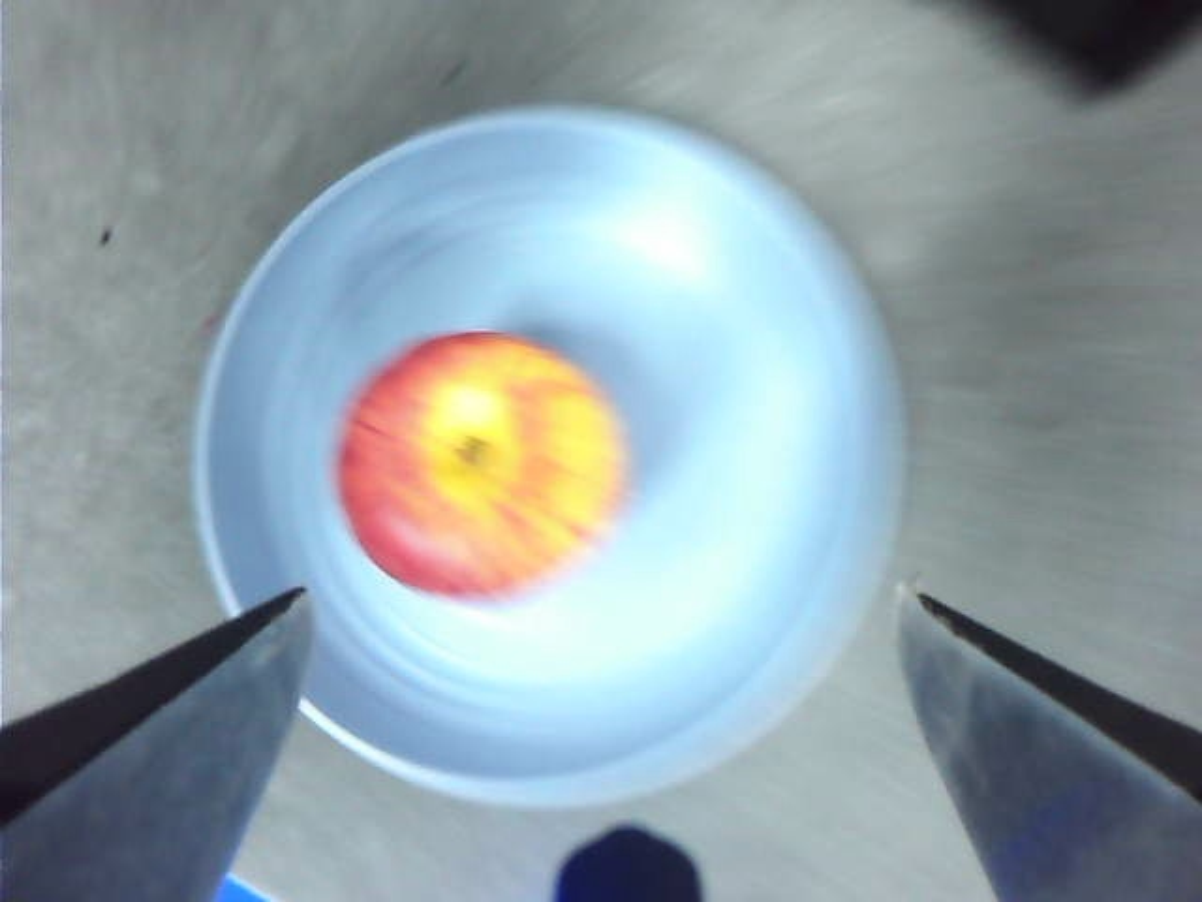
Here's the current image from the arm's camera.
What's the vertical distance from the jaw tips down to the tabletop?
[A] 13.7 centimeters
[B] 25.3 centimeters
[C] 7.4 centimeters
[A]
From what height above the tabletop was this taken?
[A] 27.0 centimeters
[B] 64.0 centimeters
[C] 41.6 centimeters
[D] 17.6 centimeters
[A]
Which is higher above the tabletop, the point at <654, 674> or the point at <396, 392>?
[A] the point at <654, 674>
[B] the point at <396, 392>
[B]
